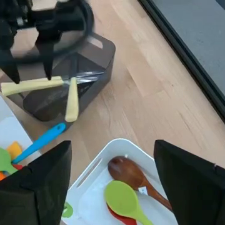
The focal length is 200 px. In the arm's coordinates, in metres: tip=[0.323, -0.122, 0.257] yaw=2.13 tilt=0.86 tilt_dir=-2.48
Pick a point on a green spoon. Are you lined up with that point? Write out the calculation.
Green spoon: at (123, 199)
Where the gripper would land if it went straight down: (117, 196)
Error right in the image ≈ 0.008 m
Error up in the image ≈ -0.005 m
Image right, in the arm's axes = (cos(yaw), sin(yaw)) = (cos(2.13), sin(2.13)) = (-0.531, 0.848)
Image up, in the arm's axes = (-sin(yaw), cos(yaw)) = (-0.848, -0.531)
Move = error right × image right + error up × image up = 0.008 × (-0.531, 0.848) + (-0.005) × (-0.848, -0.531) = (0.000, 0.009) m
Goal = tip + move = (0.323, -0.122) + (0.000, 0.009) = (0.323, -0.113) m
Length of the move = √(0.000² + 0.009²) = 0.009 m
Lined up (within 0.02 m)? 0.009 < 0.02, so yes
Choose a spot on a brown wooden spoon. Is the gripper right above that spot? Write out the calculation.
Brown wooden spoon: at (132, 175)
Where the gripper would land if it went straight down: (117, 196)
Error right in the image ≈ 0.025 m
Error up in the image ≈ 0.031 m
Image right, in the arm's axes = (cos(yaw), sin(yaw)) = (cos(2.13), sin(2.13)) = (-0.531, 0.848)
Image up, in the arm's axes = (-sin(yaw), cos(yaw)) = (-0.848, -0.531)
Move = error right × image right + error up × image up = 0.025 × (-0.531, 0.848) + 0.031 × (-0.848, -0.531) = (-0.040, 0.005) m
Goal = tip + move = (0.323, -0.122) + (-0.040, 0.005) = (0.283, -0.117) m
Length of the move = √((-0.040)² + 0.005²) = 0.040 m
Lined up (within 0.02 m)? 0.040 ≥ 0.02, so no
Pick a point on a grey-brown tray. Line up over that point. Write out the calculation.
Grey-brown tray: at (101, 51)
Where the gripper would land if it went straight down: (117, 196)
Error right in the image ≈ -0.017 m
Error up in the image ≈ 0.269 m
Image right, in the arm's axes = (cos(yaw), sin(yaw)) = (cos(2.13), sin(2.13)) = (-0.531, 0.848)
Image up, in the arm's axes = (-sin(yaw), cos(yaw)) = (-0.848, -0.531)
Move = error right × image right + error up × image up = -0.017 × (-0.531, 0.848) + 0.269 × (-0.848, -0.531) = (-0.219, -0.157) m
Goal = tip + move = (0.323, -0.122) + (-0.219, -0.157) = (0.104, -0.279) m
Length of the move = √((-0.219)² + (-0.157)²) = 0.269 m
Lined up before the move (within 0.02 m)? 0.269 ≥ 0.02, so no
